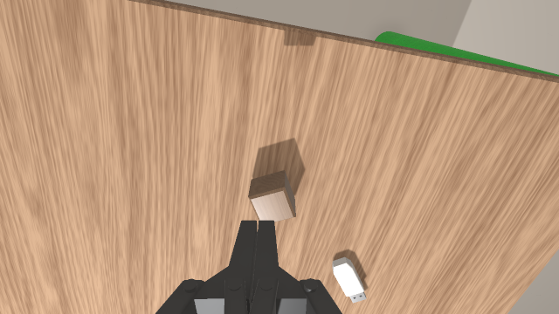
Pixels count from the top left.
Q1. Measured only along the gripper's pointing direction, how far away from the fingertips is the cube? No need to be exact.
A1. 5 cm

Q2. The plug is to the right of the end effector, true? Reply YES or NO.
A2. YES

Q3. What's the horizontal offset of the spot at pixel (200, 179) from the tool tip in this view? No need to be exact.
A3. left 4 cm

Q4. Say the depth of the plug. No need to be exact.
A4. 24 cm

